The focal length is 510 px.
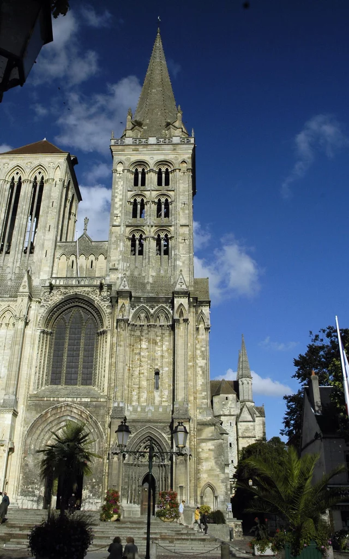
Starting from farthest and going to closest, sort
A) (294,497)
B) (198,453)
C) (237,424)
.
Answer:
(237,424) → (198,453) → (294,497)

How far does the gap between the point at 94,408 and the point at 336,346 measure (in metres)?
14.0

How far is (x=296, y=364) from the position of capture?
38188 millimetres

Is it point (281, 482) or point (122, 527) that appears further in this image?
point (122, 527)

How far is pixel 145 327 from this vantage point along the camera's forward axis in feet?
98.3

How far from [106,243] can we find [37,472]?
1429 centimetres

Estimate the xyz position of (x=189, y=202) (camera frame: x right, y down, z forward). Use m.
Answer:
(1.00, -5.14, 34.09)

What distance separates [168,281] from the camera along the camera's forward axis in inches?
1250

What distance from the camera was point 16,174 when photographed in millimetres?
34719

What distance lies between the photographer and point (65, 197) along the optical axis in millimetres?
35594

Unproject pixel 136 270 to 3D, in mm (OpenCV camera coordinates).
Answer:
(-2392, -568, 32312)

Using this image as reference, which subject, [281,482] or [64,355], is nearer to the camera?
[281,482]

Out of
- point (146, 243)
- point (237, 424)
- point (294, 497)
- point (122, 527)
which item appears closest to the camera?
point (294, 497)

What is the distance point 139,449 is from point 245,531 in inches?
618

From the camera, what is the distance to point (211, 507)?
26.9 m

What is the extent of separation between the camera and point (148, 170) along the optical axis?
116 ft

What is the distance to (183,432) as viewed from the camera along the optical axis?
49.0 ft

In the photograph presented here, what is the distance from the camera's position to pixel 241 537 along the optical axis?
28891mm

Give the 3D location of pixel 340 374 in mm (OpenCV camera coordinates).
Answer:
(7699, 4387, 23734)

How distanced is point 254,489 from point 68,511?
28.5 feet

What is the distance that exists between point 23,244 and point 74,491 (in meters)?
15.0

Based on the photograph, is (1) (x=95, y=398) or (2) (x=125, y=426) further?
(1) (x=95, y=398)

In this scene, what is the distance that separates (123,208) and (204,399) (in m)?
13.6
